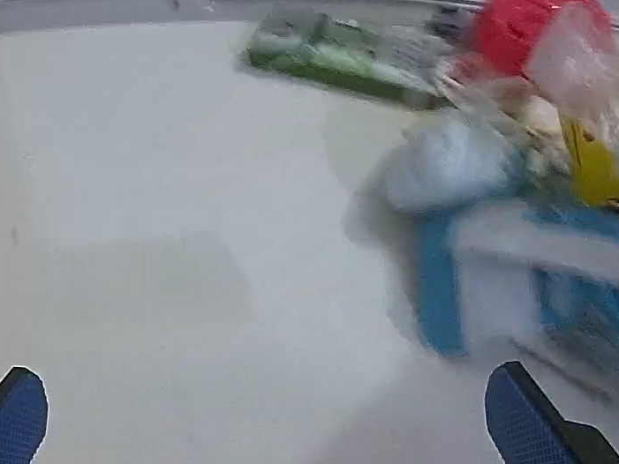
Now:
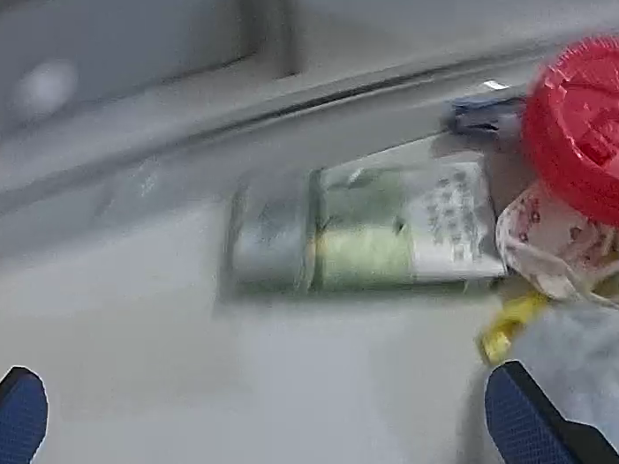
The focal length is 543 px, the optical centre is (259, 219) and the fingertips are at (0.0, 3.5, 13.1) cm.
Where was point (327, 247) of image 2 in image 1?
[317, 48]
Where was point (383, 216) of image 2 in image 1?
[362, 45]
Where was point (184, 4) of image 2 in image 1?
out of view
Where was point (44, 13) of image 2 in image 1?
out of view
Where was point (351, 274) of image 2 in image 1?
[330, 63]
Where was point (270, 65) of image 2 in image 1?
out of view
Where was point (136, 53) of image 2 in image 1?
out of view
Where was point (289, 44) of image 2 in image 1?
out of view
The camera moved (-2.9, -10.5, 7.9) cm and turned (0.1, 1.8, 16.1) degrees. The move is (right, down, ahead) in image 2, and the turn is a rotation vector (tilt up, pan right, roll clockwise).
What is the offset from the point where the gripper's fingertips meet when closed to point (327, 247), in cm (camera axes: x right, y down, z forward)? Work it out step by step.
Match in image 1: (317, 48)
Lens distortion: small
Without the rotation = (317, 48) rotated by (-0.1, -1.8, -16.1) degrees = (251, 42)
Disparity in y = 42 - 247 = -205 px
Pixels from centre = 42 - 219 = -177 px
Depth = (focal length · move down - pixels from centre · move ahead) / disparity = (543 · (-10.5) - (-177) · 7.9) / (-205) = (-5701.5 - (-1398.3)) / (-205) = -4303.2 / (-205) = 21.0 cm
Right of the camera = (x - centre x) · depth / focal length = (327 - 259) · 21.0 / 543 = 2.6 cm
Down from the camera = (y - centre y) · depth / focal length = (247 - 219) · 21.0 / 543 = 1.1 cm
From the fingertips = (right, down, depth) - fingertips = (2.6, 1.1, 21.0) - (0.0, 3.5, 13.1) = (2.6, -2.4, 7.9) cm
Between the fingers? no
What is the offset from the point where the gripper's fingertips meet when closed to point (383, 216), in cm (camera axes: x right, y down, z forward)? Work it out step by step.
Match in image 1: (362, 45)
Lens distortion: small
Without the rotation = (362, 45) rotated by (-0.1, -1.8, -16.1) degrees = (293, 27)
Disparity in y = 27 - 216 = -189 px
Pixels from centre = 27 - 219 = -192 px
Depth = (focal length · move down - pixels from centre · move ahead) / disparity = (543 · (-10.5) - (-192) · 7.9) / (-189) = (-5701.5 - (-1516.8)) / (-189) = -4184.7 / (-189) = 22.1 cm
Right of the camera = (x - centre x) · depth / focal length = (383 - 259) · 22.1 / 543 = 5.0 cm
Down from the camera = (y - centre y) · depth / focal length = (216 - 219) · 22.1 / 543 = -0.1 cm
From the fingertips = (right, down, depth) - fingertips = (5.0, -0.1, 22.1) - (0.0, 3.5, 13.1) = (5.0, -3.6, 9.0) cm
Between the fingers? no
